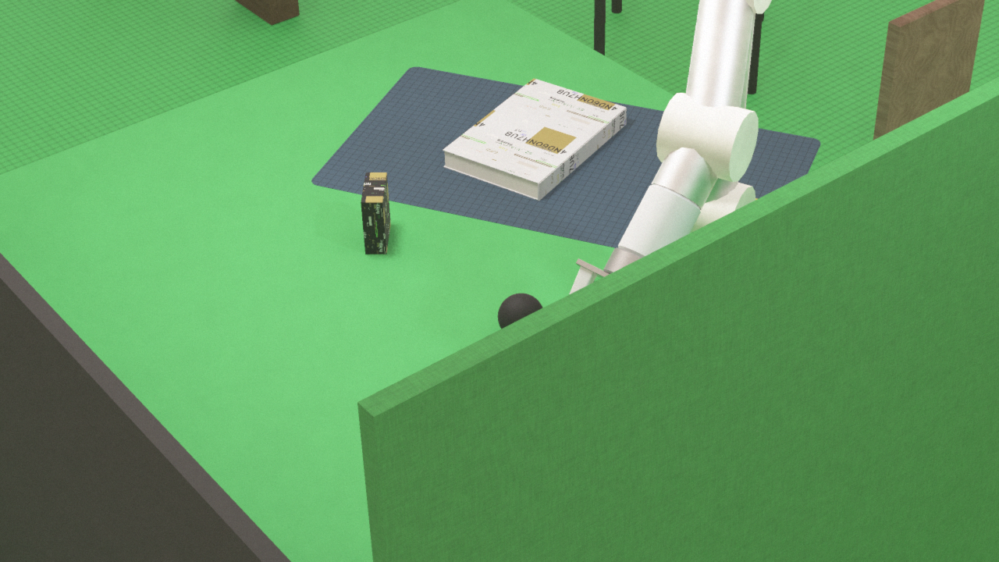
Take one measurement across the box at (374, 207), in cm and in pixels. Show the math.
Actual span ~ 10.5 cm
Opposite edges: (372, 173), (378, 254)
Span in the image = sqrt((378 - 372)**2 + (254 - 173)**2) = 81 px
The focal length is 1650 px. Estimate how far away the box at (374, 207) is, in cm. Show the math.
Distance from the camera = focal length * actual span / span in the image = 1650 * 10.5 / 81 = 213.9 cm
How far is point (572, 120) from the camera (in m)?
2.346
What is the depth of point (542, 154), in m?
2.277
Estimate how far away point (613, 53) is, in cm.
427.4
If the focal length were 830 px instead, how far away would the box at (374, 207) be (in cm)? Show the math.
Distance from the camera = focal length * actual span / span in the image = 830 * 10.5 / 81 = 107.6 cm
